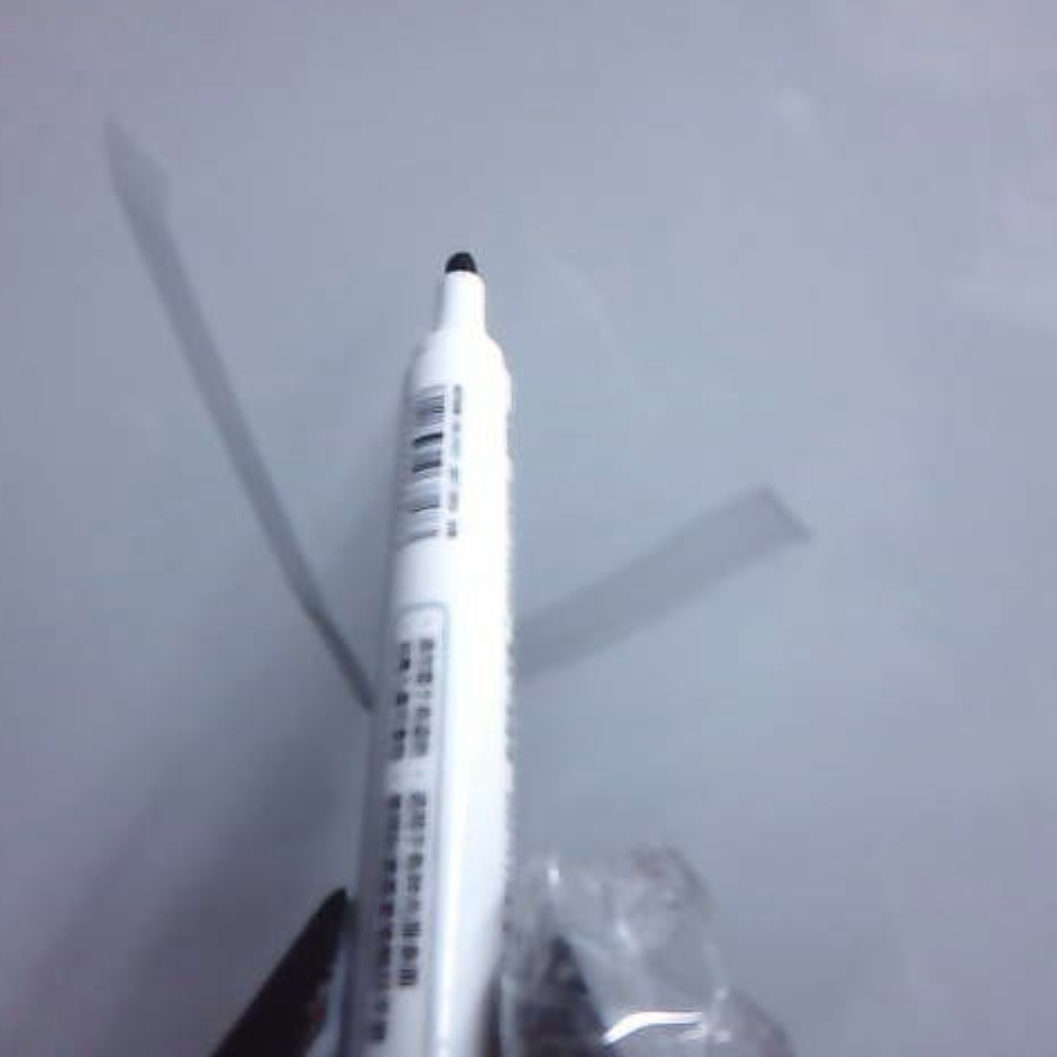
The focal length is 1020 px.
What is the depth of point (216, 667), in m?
0.215
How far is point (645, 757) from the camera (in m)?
0.205
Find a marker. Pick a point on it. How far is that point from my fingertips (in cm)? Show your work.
Where the fingertips would meet: at (440, 912), depth ≈ 9.6 cm
Marker: at (436, 853), depth ≈ 9.5 cm
Ahead = object depth - fingertip depth = 9.5 - 9.6 = -0.1 cm
Right of the fingertips ≈ 0.0 cm
Down from the fingertips ≈ -0.6 cm
Straight-line distance = sqrt(ahead^2 + right^2 + down^2) = sqrt((-0.1)^2 + 0.0^2 + (-0.6)^2) = 0.6 cm
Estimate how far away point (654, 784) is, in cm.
20.6
